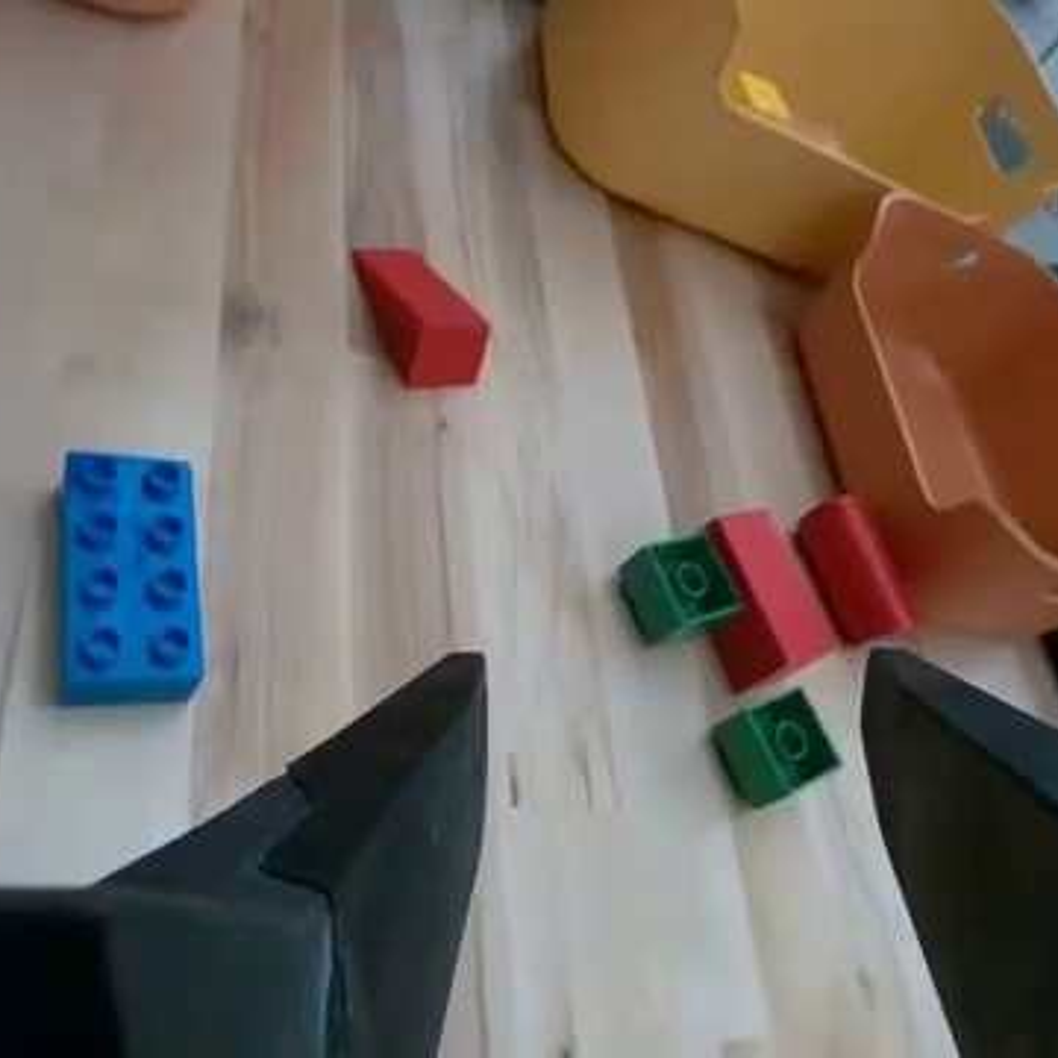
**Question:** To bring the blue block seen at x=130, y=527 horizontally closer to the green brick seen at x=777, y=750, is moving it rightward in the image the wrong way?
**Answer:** no

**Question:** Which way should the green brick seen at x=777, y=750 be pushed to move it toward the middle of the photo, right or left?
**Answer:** left

